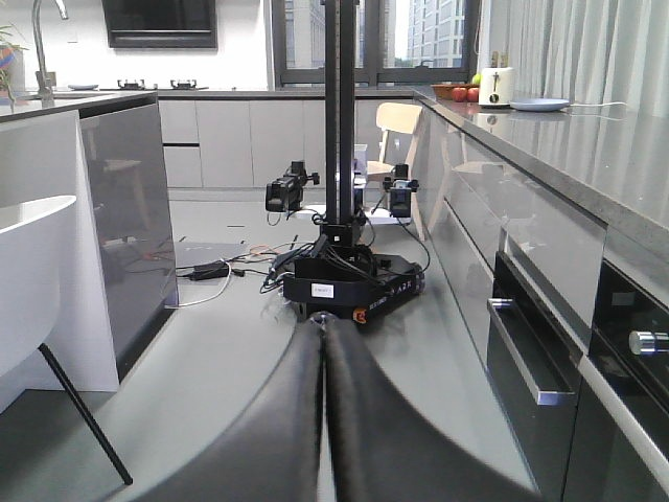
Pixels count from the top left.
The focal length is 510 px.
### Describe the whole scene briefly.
A dark robot-like machine with a tall vertical post and loose cables stands on a grey floor between kitchen-style cabinets. A long counter runs along the right with a drawer pulled out beneath it, and a pale chair stands behind the machine. Windows at the back show a tall building outside.

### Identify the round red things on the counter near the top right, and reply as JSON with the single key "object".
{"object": "fruit"}

### In this image, which is closer: the point at (624,40) or the point at (405,394)?
The point at (405,394), it seems.

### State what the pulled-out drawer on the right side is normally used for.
A drawer is normally used for storing things such as utensils or kitchen tools.

### So how far away from us is the point at (172,409) in this picture?
Depth: 1.62 m.

### Let me know the depth of the point at (483,350).
1.68 m or so.

### Tell me the distance from the viewpoint to the plate at (538,103).
Looks like 2.04 m.

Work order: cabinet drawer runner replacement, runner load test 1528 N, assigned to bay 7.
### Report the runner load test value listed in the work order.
The runner load test value is 1528 N.

